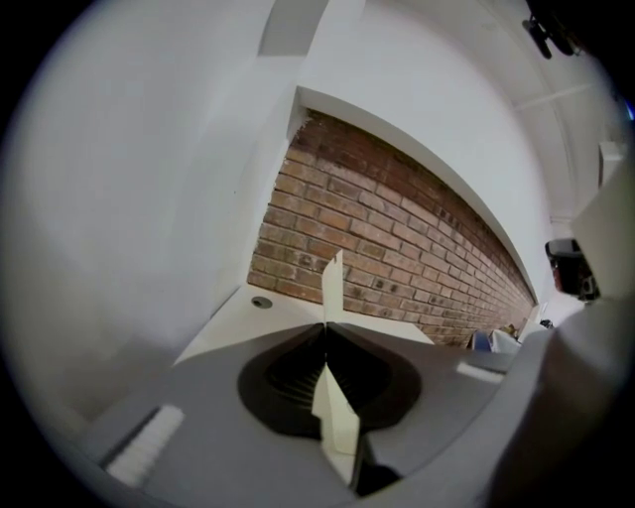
**Question:** Depth reading at pixel column 190, row 178? [mm] No need to be exact.
**Answer:** Approximately 178 millimeters

**Question:** Which is nearer to us in this shot, pixel column 408, row 242 or pixel column 321, row 174?
**Answer:** Pixel column 321, row 174

**Question:** What's the range from the camera to pixel column 427, row 339? [mm] No need to be exact.
**Answer:** Approximately 522 millimeters

